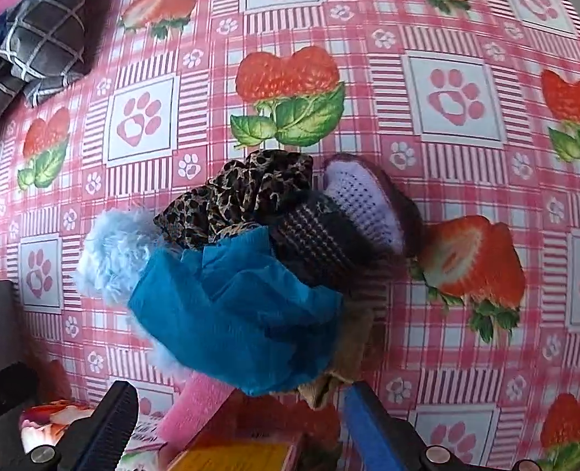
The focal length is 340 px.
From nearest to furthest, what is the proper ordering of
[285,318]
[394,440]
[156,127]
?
[394,440], [285,318], [156,127]

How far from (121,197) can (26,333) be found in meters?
0.18

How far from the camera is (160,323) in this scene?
4.57 inches

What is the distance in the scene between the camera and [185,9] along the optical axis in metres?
0.26

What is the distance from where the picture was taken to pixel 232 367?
0.12 m

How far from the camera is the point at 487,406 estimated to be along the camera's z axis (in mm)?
192

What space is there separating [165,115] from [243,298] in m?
0.19

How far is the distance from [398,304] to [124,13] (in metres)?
0.37

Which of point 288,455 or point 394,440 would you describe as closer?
point 394,440

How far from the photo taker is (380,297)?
212mm

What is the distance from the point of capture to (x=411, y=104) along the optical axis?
0.719ft

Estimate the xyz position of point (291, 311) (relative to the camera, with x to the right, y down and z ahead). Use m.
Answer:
(0.001, 0.030, 0.132)

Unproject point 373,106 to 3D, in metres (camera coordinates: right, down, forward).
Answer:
(0.060, -0.091, 0.223)

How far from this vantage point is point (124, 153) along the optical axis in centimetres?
25.2

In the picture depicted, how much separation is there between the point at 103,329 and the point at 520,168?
348mm

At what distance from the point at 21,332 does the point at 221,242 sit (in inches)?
11.35

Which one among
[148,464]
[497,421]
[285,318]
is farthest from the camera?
[497,421]

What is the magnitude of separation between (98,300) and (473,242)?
0.29m

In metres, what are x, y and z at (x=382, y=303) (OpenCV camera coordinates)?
(0.060, 0.042, 0.211)

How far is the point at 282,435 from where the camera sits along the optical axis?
204 millimetres

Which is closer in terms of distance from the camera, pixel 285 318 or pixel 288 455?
pixel 285 318

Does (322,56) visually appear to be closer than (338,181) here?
No

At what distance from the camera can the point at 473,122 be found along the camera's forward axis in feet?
0.69
